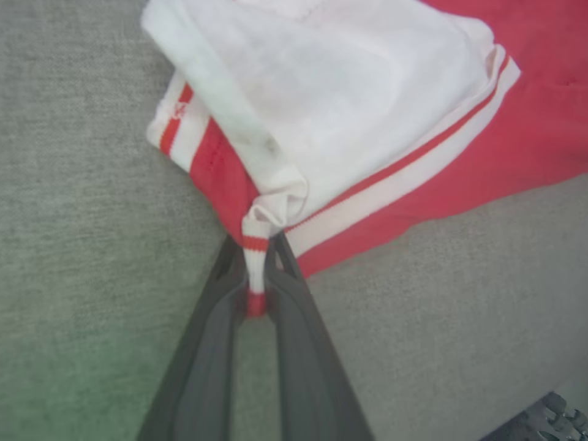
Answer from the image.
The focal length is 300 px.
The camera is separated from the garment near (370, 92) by 4.3 inches.
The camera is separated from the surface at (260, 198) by 3.8 inches.
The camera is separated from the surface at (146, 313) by 3.5 inches.
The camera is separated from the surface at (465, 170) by 5.5 inches.
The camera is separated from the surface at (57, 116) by 3.3 inches.
